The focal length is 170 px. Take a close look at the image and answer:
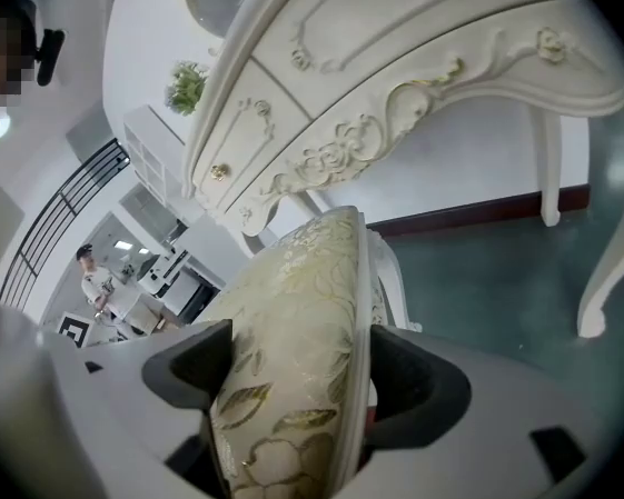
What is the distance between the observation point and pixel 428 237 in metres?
0.681

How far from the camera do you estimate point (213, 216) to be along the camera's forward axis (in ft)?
1.598

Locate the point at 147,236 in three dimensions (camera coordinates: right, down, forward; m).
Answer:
(-2.913, -0.212, 2.207)

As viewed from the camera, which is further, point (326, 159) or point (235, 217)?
point (235, 217)

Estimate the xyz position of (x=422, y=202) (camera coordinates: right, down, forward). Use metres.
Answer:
(0.459, -0.189, 0.620)

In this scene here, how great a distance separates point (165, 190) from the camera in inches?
50.08

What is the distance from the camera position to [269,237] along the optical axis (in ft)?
4.879

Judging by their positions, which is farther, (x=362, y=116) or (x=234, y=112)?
(x=234, y=112)

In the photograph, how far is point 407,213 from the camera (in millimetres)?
696

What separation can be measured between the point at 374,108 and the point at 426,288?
64.5 centimetres

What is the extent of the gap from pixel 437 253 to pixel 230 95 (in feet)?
2.651

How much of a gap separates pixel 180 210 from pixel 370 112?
2091 mm

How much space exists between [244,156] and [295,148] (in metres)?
0.102

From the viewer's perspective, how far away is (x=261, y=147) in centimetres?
22.2

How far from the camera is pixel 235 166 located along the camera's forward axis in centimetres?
26.5

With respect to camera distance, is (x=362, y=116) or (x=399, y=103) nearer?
(x=399, y=103)

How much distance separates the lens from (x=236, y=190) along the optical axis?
1.017ft
